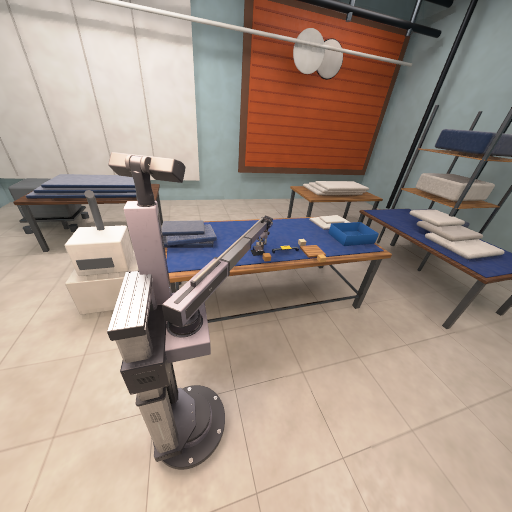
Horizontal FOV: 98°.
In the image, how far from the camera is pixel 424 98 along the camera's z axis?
470.6 cm

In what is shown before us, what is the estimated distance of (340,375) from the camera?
1941mm

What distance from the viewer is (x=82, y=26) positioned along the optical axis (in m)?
3.402

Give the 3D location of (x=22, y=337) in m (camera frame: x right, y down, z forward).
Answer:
(-2.109, 0.736, 1.995)

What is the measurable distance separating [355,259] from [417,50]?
5.774 meters

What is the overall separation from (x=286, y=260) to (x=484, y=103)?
4888 mm

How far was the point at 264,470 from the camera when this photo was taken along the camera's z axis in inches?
54.27

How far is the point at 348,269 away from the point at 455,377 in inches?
66.29

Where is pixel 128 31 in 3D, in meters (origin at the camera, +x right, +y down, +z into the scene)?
(-2.057, -3.622, 3.564)

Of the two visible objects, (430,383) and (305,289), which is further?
(305,289)

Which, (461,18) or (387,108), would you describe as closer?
(461,18)

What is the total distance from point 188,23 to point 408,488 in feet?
20.299

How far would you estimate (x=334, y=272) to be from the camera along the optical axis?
327.9cm

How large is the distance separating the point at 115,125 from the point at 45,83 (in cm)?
103.4

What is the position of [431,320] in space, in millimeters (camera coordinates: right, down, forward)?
(2070, 761, 2605)

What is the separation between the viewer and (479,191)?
3106mm

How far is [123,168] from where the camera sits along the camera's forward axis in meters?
0.796

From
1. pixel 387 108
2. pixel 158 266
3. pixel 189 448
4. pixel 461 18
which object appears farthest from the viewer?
pixel 387 108

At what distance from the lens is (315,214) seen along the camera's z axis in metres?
5.268

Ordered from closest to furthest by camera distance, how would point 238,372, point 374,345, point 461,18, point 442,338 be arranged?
1. point 238,372
2. point 374,345
3. point 442,338
4. point 461,18

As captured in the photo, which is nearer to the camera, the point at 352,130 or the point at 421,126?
the point at 421,126

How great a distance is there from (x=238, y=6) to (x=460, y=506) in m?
6.565

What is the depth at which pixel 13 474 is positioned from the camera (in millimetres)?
1275
